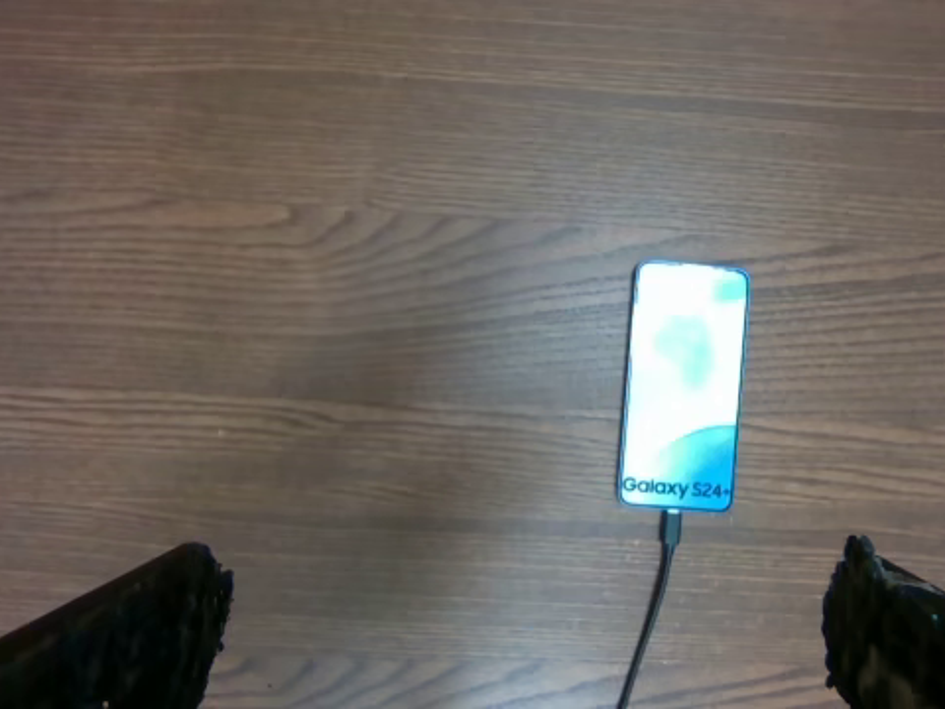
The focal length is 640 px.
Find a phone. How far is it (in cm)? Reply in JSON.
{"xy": [688, 314], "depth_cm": 41.3}
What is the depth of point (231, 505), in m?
0.398
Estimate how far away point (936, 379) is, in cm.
43.4
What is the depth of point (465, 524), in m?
0.408
